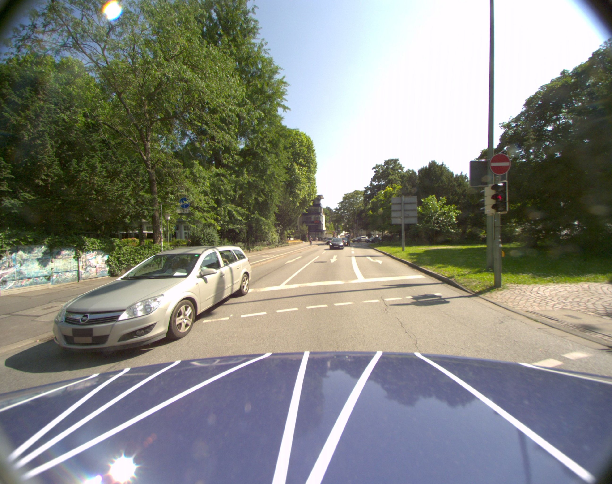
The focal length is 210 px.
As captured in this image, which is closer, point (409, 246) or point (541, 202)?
point (541, 202)

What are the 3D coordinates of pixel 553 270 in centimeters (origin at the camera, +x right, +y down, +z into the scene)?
(1000, 103, 872)

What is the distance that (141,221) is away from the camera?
32.6ft

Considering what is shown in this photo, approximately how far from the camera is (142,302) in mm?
3285

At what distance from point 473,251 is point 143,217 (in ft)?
72.9

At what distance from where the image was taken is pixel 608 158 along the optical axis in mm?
10674

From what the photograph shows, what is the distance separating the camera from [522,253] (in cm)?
1431

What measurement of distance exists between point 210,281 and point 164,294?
801 millimetres

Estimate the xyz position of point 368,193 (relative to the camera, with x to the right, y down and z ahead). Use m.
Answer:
(15.41, -12.63, 53.79)

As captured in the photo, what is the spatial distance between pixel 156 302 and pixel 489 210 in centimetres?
847

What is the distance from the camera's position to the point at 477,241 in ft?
88.5

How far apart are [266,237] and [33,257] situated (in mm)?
22100

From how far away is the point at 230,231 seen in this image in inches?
830

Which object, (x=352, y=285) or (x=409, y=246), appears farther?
(x=409, y=246)

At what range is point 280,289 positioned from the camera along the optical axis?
734 centimetres

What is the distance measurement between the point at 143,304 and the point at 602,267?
51.8 feet

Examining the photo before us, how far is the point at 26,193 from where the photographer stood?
723 centimetres

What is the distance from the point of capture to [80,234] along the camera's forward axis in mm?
9533

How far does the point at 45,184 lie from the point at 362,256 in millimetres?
18288

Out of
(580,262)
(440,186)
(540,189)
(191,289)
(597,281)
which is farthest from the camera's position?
(440,186)

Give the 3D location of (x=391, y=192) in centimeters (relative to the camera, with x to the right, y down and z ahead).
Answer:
(1424, -863, 3619)

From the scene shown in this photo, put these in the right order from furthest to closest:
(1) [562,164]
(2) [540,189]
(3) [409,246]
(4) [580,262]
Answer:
1. (3) [409,246]
2. (2) [540,189]
3. (1) [562,164]
4. (4) [580,262]
